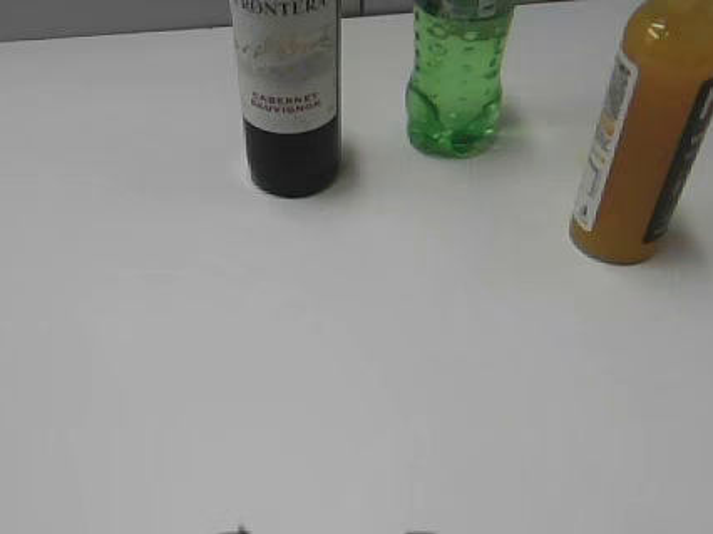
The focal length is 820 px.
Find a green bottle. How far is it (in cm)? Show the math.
Position in the image: (461, 34)
Opposite edges: (414, 72), (499, 80)
Size in pixels = √((499 - 414)² + (80 - 72)²) = 85 px
True size ≈ 5.4 cm
Distance from the camera = focal length · true size / size in pixels = 820 · 5.4 / 85 = 52.1 cm
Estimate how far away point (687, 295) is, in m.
0.46
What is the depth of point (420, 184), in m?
0.54
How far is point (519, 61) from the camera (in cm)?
62.6
